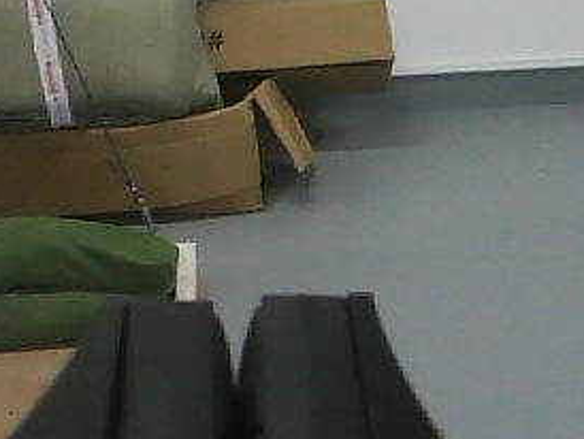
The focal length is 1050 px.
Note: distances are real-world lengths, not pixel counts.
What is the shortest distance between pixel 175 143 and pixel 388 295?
0.530 m

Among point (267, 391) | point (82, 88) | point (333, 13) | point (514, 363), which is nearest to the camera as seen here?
point (267, 391)

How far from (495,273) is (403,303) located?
203mm

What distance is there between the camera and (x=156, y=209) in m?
2.216

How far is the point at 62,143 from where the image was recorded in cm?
210.2

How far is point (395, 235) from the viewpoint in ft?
7.023

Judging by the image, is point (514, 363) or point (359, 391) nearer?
point (359, 391)

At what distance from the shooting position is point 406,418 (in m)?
0.100

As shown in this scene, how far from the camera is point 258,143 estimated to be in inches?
88.71

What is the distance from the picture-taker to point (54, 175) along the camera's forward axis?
2.142 m

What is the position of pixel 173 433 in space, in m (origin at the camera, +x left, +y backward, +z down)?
(0.011, -0.097, 0.019)

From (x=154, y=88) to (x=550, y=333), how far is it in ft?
2.831

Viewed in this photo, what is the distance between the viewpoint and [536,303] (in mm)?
1895

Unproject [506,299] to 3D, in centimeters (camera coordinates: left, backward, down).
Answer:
(-37.6, -191.3, 13.8)

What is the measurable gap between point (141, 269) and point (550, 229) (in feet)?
2.850

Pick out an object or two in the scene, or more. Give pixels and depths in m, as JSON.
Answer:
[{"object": "open cardboard box", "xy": [77, 173], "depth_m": 2.140}]

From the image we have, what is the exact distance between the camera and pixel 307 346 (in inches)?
4.22

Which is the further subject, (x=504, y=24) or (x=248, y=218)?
(x=504, y=24)
